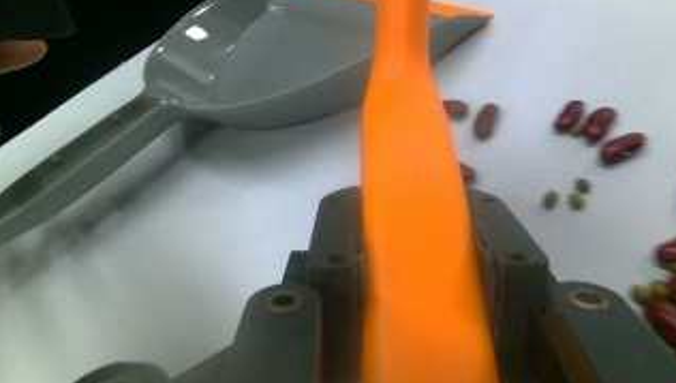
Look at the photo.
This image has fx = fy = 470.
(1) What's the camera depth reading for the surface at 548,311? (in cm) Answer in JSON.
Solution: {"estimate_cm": 6.8}
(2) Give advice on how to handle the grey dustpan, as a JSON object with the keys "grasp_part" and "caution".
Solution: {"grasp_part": "the long handle", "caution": "keep the pan level so anything swept into it doesn't spill"}
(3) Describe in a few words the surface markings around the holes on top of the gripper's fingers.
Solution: Metallic rings around the holes
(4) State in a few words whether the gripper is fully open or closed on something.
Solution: Closed on an object
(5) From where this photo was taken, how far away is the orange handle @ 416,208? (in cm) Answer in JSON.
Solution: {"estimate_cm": 8.6}
